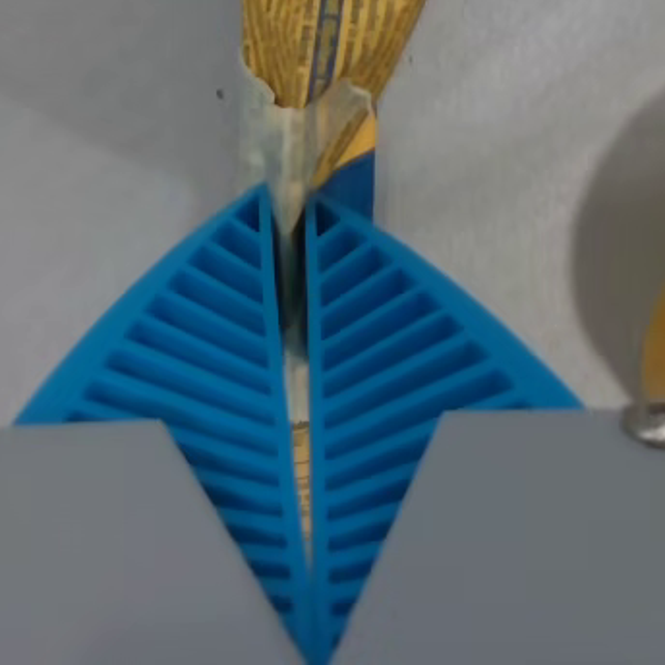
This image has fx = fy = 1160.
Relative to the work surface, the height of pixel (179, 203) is zero centimetres.
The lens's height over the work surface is twenty-one centimetres.
